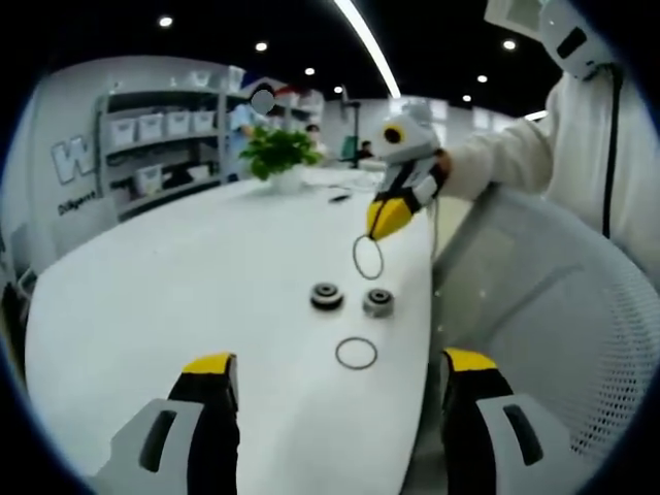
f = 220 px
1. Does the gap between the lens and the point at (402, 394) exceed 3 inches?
yes
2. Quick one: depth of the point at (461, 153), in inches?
10.4 inches
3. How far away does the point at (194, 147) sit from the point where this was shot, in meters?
2.190 meters
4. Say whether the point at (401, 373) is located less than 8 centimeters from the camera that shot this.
no
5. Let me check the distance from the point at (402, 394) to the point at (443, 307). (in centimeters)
17.6 centimeters
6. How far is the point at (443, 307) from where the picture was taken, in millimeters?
301 millimeters
